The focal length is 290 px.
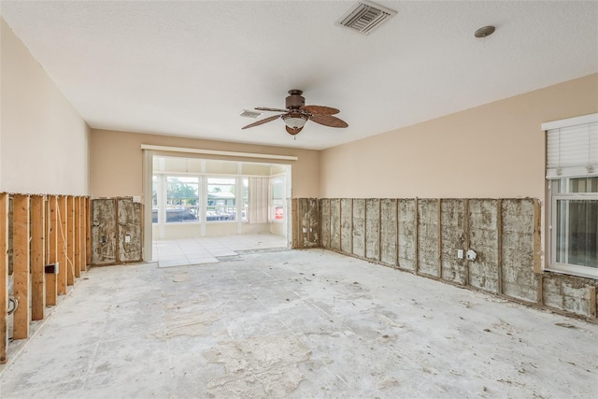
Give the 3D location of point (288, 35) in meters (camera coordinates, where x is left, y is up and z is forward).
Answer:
(0.09, 1.42, 2.50)

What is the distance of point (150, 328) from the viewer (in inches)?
121

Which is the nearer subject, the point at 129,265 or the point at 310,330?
the point at 310,330

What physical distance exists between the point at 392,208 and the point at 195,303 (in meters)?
4.06

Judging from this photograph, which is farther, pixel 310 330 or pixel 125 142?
pixel 125 142

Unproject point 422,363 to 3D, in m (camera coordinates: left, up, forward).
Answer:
(-1.03, -1.37, 2.41)

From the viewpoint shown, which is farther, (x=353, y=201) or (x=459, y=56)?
(x=353, y=201)

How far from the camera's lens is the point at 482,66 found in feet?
10.2

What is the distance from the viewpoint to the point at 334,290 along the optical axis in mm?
4367

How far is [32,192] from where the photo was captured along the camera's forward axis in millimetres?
2908

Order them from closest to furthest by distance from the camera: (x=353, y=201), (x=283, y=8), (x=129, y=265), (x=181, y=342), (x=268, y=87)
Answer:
(x=283, y=8), (x=181, y=342), (x=268, y=87), (x=129, y=265), (x=353, y=201)

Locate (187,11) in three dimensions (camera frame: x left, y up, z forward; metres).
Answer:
(0.85, 1.42, 2.20)

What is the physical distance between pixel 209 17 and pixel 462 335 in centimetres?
370

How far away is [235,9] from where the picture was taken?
2172mm

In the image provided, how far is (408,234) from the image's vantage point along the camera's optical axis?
556 cm

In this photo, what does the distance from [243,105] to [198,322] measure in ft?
9.92

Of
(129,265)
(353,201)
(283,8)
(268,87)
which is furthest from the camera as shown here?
(353,201)

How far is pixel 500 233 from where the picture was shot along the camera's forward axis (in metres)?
4.12

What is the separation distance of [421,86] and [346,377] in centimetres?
336

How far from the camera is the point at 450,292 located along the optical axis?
4352 mm

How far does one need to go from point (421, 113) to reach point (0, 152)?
516cm

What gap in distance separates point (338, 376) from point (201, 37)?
9.98 feet

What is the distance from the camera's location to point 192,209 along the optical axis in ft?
35.6
